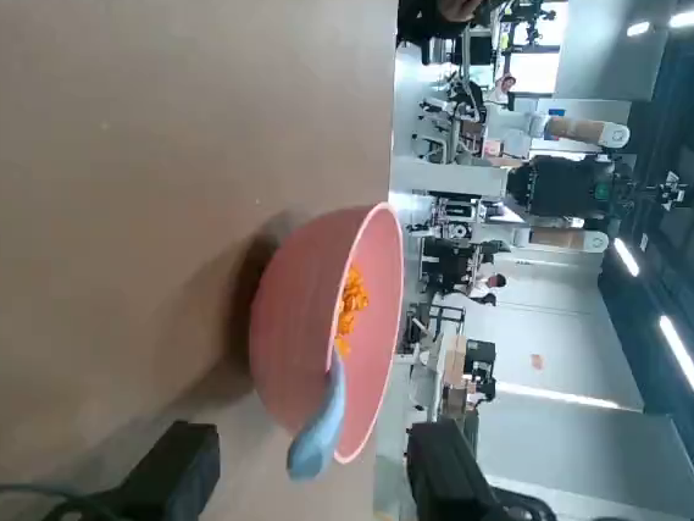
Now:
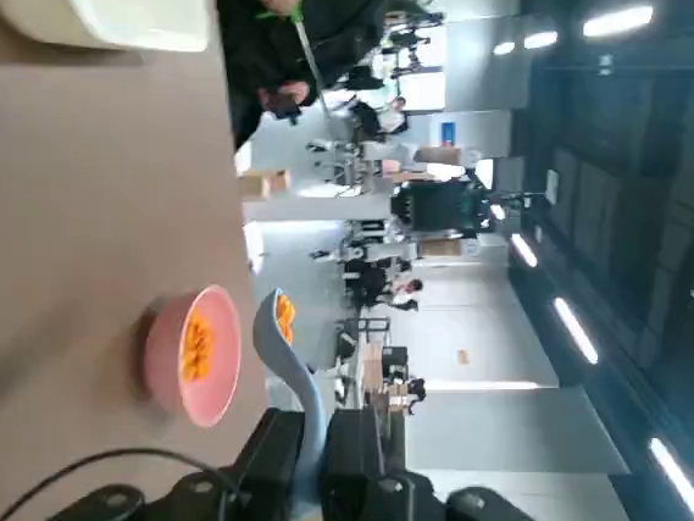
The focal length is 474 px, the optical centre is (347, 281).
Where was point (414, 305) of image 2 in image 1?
[491, 300]
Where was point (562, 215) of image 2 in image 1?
[680, 224]
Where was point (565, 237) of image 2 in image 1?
[676, 249]
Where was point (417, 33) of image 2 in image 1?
[542, 6]
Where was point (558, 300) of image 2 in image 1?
[661, 319]
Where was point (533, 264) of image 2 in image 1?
[635, 274]
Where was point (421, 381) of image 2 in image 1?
[492, 381]
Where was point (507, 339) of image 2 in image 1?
[590, 352]
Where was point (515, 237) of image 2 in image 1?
[617, 242]
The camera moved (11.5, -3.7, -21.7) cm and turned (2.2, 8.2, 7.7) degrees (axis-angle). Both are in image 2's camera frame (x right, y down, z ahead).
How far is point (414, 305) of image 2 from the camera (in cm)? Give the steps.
In image 1: (491, 300)
Lens distortion: small
With the camera's turn undone = (491, 300) rotated by (-2.2, -8.2, -7.7) degrees = (422, 303)
Parallax in x = 422 - 414 = 8 px, too small to triangulate
Estimated depth: about 812.9 cm
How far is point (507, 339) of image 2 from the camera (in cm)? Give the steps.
In image 1: (590, 352)
Lens distortion: small
With the camera's turn undone = (590, 352) rotated by (-2.2, -8.2, -7.7) degrees = (519, 339)
Parallax in x = 519 - 507 = 12 px
Pixels from centre = 519 - 347 = 172 px
Depth = (focal length * move right - pixels from centre * move ahead) / parallax = (474 * 11.5 - 172 * (-21.7)) / 12 = (5451 - (-3732.4)) / 12 = 9183.4 / 12 = 765.3 cm
